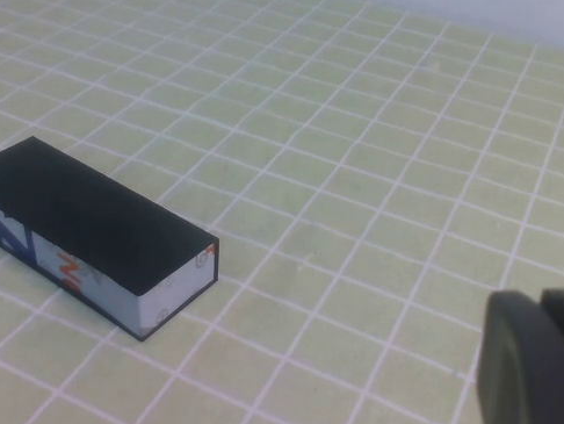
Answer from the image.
Measured from the camera, the surface at (x=252, y=290) is 44.2cm away.
Between the surface at (x=137, y=187) and the surface at (x=195, y=101), the distance is 12.7cm.
Between the surface at (x=99, y=257) and the surface at (x=378, y=172), the one lying at greater depth is the surface at (x=378, y=172).
Judging by eye, the surface at (x=195, y=101) is 61.1cm from the camera.
Ranking the surface at (x=193, y=352) and the surface at (x=325, y=141) by depth, the farther comes out as the surface at (x=325, y=141).
Relative to the camera, the surface at (x=137, y=187) sits at a depth of 51.5cm.
